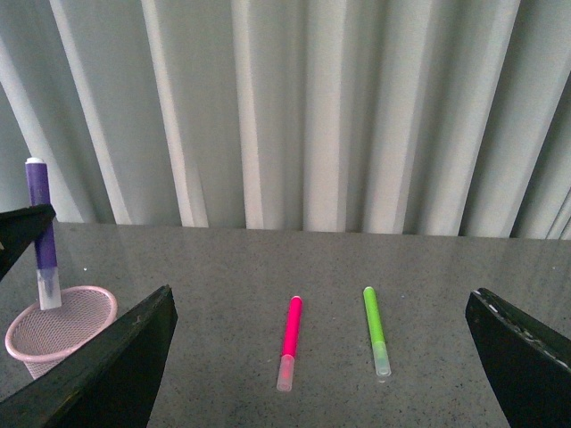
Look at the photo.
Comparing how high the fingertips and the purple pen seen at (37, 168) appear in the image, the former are lower.
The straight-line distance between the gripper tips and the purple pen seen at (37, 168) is 11.0 inches.
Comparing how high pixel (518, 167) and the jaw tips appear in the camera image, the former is higher.
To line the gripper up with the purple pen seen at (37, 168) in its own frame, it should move 8.1 inches to the left and 1.4 inches down.
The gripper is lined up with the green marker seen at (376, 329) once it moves 3.9 inches to the right and 10.3 inches down.
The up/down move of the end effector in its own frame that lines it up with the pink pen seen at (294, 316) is 10.3 inches down.
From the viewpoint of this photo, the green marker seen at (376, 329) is 16.9 inches away.
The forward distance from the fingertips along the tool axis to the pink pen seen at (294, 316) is 9.8 inches.
